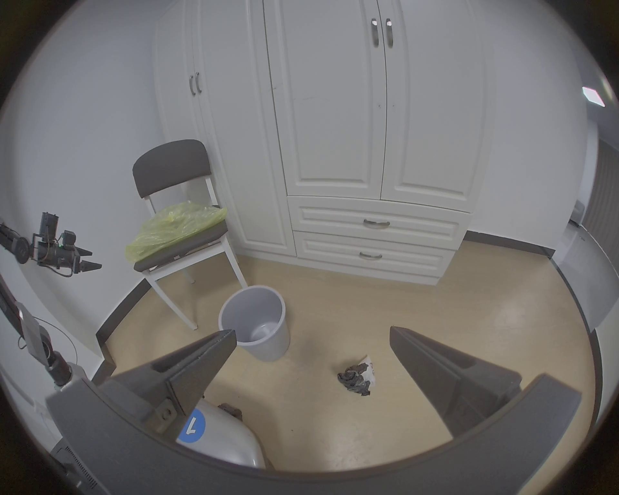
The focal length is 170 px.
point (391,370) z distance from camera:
50 centimetres.
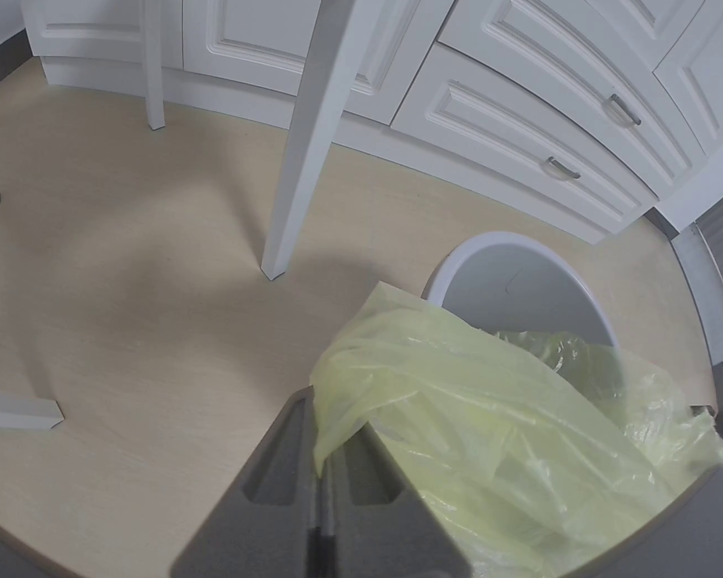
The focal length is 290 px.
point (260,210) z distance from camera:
41 centimetres.
